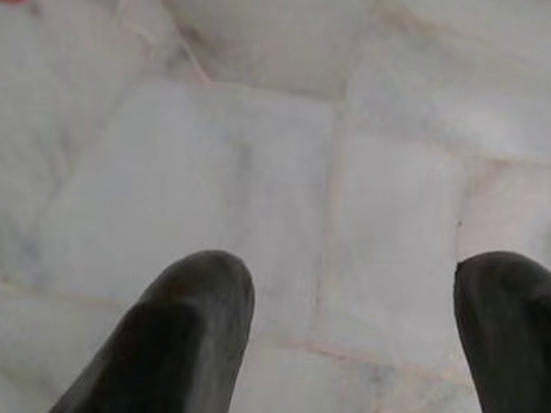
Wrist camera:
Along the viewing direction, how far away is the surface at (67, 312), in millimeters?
The surface at (67, 312) sits about 694 mm away.
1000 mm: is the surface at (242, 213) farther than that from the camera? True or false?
false
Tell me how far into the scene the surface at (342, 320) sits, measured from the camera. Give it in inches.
The depth is 26.0 in.
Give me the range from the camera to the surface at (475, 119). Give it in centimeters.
I'd estimate 69.3 cm.
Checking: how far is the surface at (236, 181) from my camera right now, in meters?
Around 0.720 m.
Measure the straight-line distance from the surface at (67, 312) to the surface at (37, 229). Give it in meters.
Roughly 0.112 m.
